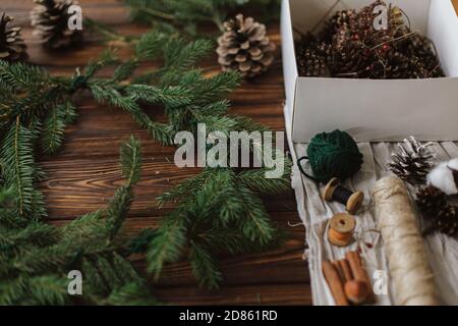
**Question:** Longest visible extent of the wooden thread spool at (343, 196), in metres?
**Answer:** Roughly 0.044 metres.

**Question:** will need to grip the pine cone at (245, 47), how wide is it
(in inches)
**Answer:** Roughly 2.7 inches.

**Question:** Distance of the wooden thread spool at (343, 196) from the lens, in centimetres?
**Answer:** Roughly 85.8 centimetres.

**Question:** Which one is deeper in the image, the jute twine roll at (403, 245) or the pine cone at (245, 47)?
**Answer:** The pine cone.

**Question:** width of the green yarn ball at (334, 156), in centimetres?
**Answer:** Roughly 6.0 centimetres.

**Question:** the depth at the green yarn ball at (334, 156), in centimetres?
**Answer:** Roughly 86.0 centimetres.

